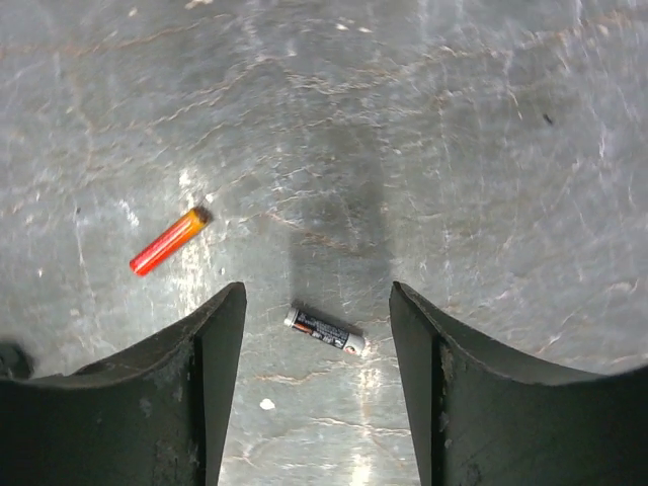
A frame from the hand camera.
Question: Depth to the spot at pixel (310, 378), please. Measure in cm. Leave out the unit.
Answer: 21.2

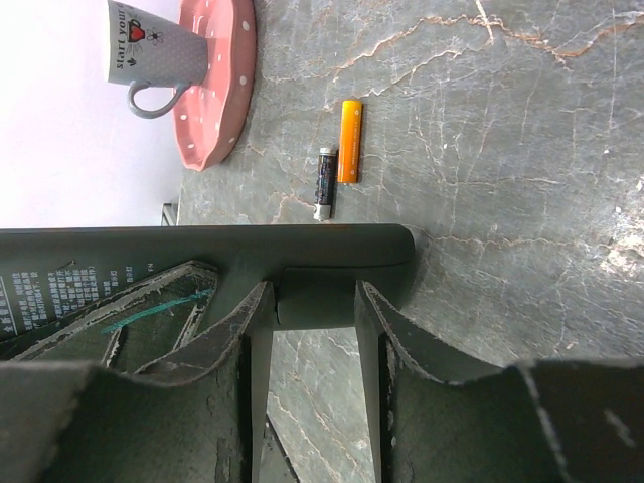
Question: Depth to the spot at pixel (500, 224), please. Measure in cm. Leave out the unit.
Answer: 14.5

